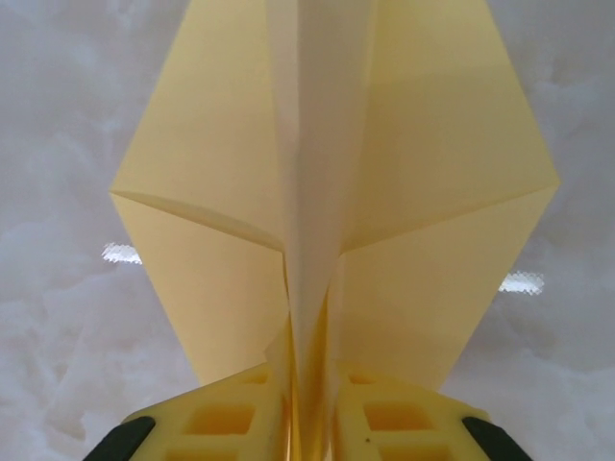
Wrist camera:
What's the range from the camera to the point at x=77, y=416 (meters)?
around 0.117 meters
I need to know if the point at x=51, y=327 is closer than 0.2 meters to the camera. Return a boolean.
true
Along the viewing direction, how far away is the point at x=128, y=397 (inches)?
around 4.6 inches
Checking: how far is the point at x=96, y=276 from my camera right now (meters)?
around 0.115 meters
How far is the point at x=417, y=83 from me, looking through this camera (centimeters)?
around 10.2 centimeters
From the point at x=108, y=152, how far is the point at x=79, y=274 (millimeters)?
around 38 millimeters
